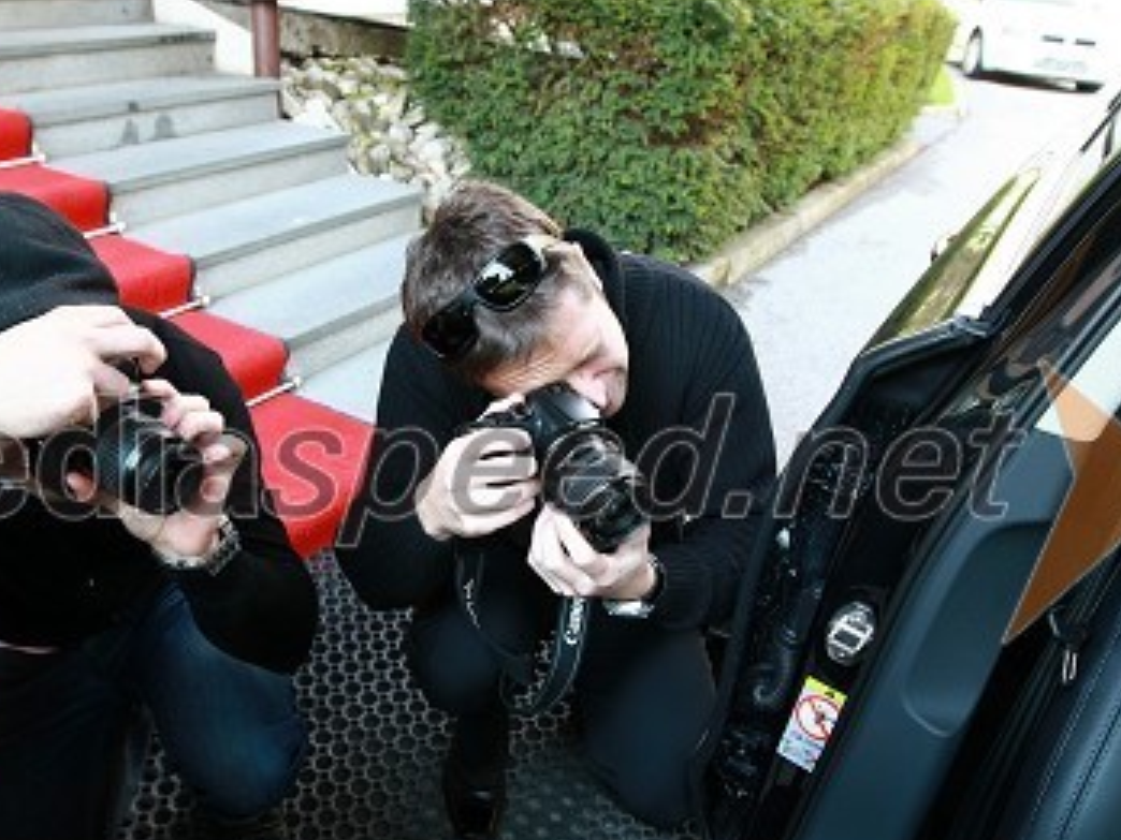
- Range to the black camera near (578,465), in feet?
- 4 feet or so.
